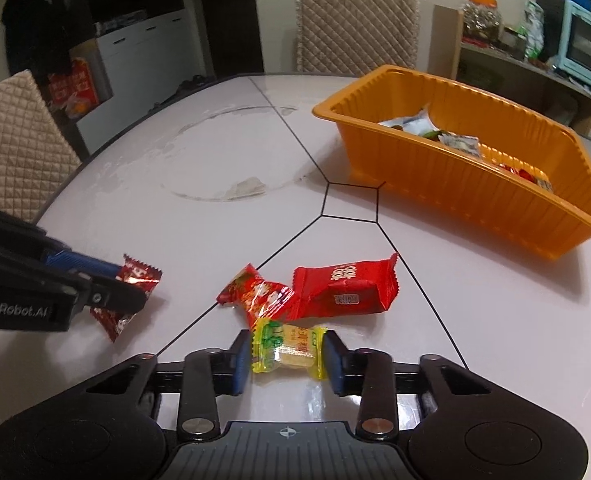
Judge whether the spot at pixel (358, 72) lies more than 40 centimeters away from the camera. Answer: Yes
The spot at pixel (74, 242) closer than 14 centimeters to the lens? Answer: No
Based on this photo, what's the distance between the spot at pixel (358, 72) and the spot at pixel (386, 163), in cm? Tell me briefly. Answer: Best guess: 94.9 centimeters.
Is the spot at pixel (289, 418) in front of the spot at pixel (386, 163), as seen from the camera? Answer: Yes
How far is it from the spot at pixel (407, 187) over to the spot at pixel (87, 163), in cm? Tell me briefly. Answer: 42.9 centimeters or so.
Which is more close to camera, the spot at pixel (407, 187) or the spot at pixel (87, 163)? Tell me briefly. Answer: The nearer one is the spot at pixel (407, 187).
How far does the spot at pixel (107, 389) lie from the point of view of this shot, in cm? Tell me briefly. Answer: Roughly 6.6 centimeters from the viewpoint.
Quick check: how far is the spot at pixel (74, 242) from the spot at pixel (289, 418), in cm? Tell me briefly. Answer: Around 26.3 centimeters, point to point.
